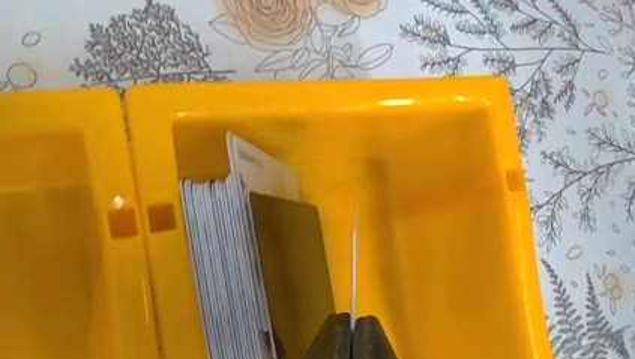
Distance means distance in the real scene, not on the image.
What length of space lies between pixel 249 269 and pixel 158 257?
0.024 m

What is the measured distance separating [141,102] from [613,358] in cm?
25.8

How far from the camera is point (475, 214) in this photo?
21.8 cm

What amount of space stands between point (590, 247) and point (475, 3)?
0.132m

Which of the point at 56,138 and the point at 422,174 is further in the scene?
the point at 422,174

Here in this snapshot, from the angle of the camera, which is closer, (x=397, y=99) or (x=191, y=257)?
(x=191, y=257)

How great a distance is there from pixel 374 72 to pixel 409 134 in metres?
0.060

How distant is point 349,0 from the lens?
0.290m

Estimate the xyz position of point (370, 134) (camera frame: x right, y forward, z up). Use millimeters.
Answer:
(19, 230, 15)

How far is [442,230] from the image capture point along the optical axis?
239 millimetres

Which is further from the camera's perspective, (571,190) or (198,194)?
(571,190)

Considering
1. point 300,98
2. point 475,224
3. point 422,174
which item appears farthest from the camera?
point 422,174

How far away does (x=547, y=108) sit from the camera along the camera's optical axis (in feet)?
1.040

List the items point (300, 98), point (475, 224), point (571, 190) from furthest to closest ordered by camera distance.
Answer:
point (571, 190), point (475, 224), point (300, 98)

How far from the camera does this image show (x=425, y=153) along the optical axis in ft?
0.802

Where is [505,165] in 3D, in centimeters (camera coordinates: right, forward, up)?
(6.1, 20.6, 0.4)

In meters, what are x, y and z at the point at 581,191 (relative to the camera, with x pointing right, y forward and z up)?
(0.133, 0.316, -0.006)

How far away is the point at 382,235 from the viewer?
0.270 meters

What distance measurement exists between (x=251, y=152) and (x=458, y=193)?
76mm

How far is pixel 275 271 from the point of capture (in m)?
0.188

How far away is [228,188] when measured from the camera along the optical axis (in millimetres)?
177

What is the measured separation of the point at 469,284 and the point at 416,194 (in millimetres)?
46

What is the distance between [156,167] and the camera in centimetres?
17.1
